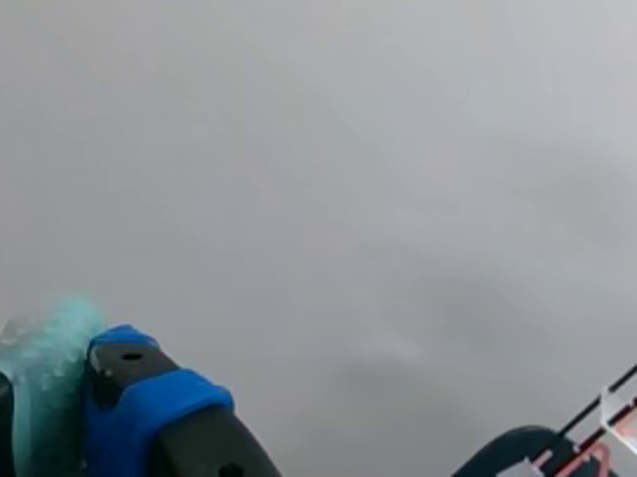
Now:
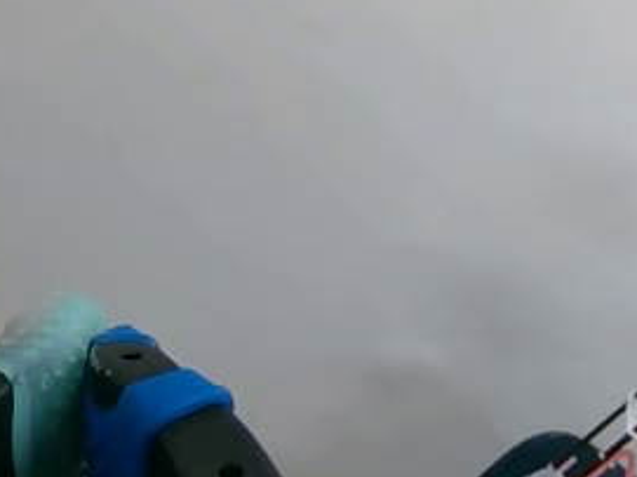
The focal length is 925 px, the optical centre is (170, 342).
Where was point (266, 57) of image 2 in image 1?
[241, 56]
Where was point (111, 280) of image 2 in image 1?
[88, 280]
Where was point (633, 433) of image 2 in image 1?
[607, 426]
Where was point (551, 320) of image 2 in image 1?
[525, 316]
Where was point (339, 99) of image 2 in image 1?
[314, 98]
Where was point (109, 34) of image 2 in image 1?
[83, 33]
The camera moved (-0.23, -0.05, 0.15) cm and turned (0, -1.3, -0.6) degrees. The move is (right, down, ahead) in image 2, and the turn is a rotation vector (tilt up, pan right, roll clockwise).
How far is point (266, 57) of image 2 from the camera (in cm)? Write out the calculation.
Match in image 1: (241, 56)
Lens distortion: small
Without the rotation = (241, 56) rotated by (0, 1.3, 0.6) degrees = (265, 56)
Parallax in x = 265 - 266 = -1 px, too small to triangulate
Depth ≈ 100.8 cm
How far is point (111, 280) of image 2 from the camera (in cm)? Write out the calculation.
Match in image 1: (88, 280)
Lens distortion: small
Without the rotation = (88, 280) rotated by (0, 1.3, 0.6) degrees = (110, 279)
Parallax in x = 110 - 111 = -1 px, too small to triangulate
Depth ≈ 118.2 cm
